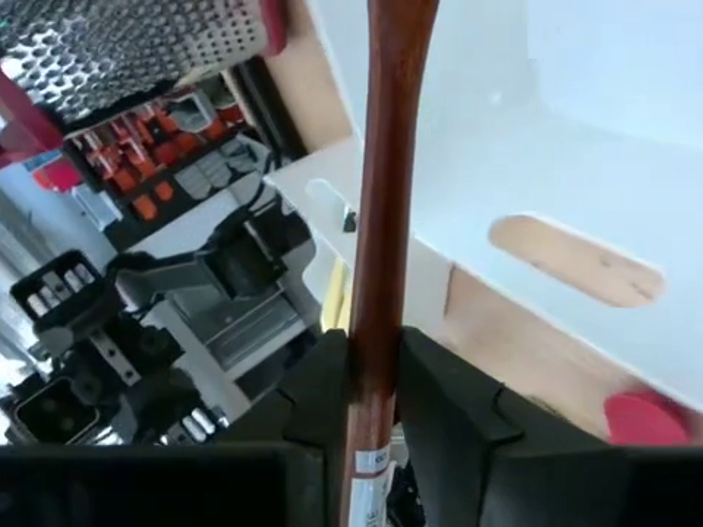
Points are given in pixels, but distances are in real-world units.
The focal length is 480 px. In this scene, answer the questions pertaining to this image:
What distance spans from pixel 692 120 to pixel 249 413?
0.548ft

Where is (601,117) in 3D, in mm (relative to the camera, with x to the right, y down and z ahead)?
(94, -55, 184)

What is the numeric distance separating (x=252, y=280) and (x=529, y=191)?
0.392 meters

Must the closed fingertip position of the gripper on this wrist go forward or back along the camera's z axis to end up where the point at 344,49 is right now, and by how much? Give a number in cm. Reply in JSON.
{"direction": "forward", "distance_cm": 4.2}

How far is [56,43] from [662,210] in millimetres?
339

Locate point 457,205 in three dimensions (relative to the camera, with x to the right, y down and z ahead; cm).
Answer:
(3.9, -2.1, 17.9)

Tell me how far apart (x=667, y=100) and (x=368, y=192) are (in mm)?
126

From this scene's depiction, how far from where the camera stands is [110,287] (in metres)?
0.325

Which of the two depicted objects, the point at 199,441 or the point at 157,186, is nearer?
the point at 199,441

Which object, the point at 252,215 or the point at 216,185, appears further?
the point at 216,185

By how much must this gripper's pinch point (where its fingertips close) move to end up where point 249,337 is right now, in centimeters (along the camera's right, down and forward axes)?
(-107.3, 75.2, 478.3)

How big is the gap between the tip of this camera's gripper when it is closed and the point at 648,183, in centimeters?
11.0

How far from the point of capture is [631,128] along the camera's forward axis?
0.176 metres

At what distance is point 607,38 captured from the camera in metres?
0.164

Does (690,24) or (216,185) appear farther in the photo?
(216,185)

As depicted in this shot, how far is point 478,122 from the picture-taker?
19.0 cm

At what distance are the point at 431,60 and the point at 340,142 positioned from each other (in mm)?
210

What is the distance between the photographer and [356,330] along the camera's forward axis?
0.320ft

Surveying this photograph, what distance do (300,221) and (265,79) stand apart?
0.159m

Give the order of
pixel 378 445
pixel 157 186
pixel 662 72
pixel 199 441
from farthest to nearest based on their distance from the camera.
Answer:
pixel 157 186, pixel 199 441, pixel 662 72, pixel 378 445

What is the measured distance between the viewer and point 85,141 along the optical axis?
182.2 centimetres

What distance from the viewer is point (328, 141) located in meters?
0.432

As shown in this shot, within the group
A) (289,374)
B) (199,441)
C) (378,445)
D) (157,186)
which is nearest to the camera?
(289,374)

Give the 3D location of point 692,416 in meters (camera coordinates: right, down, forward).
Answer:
(0.168, 0.076, 0.244)

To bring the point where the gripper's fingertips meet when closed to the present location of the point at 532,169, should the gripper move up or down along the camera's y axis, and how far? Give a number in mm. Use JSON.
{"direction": "up", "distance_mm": 54}

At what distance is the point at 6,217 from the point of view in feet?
13.878

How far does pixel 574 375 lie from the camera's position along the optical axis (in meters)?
0.320
